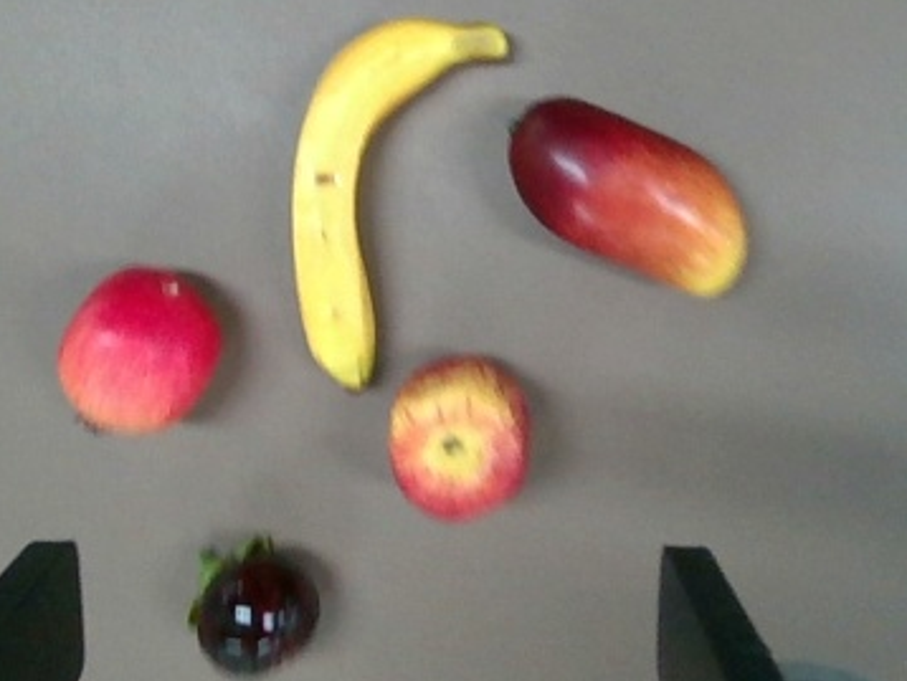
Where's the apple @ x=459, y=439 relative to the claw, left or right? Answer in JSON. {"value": "right"}
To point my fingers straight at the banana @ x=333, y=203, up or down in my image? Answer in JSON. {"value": "up"}
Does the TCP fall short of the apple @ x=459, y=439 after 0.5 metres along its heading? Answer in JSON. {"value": false}
